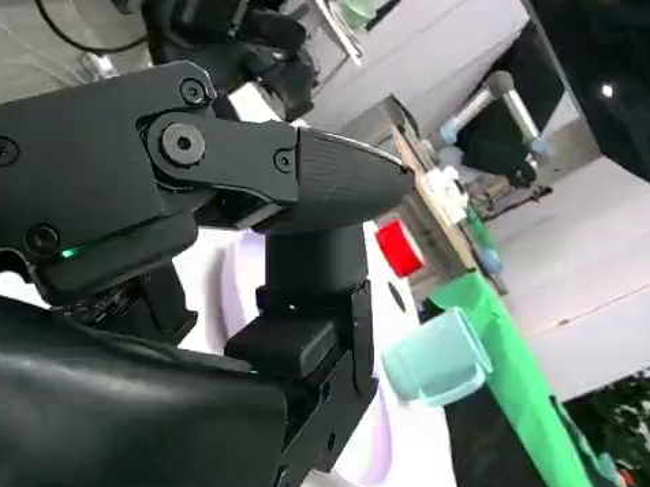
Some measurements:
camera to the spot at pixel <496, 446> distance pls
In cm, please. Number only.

89.6

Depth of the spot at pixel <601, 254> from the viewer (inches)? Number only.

106.1

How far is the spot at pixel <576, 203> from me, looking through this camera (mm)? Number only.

3036

